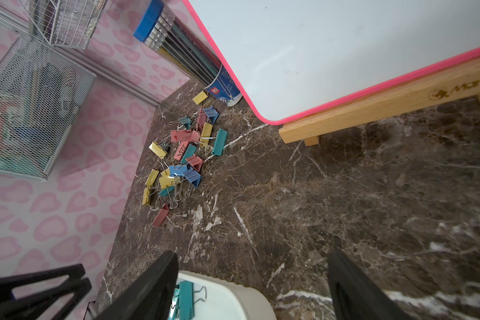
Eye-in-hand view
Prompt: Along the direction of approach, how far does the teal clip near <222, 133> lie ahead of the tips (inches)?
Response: Roughly 12 in ahead of the tips.

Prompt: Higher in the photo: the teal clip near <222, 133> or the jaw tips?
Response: The teal clip near <222, 133> is higher in the photo.

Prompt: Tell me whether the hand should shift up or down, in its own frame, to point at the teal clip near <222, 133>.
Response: The gripper should go down.

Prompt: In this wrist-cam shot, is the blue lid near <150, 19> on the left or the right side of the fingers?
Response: Left, no doubt.

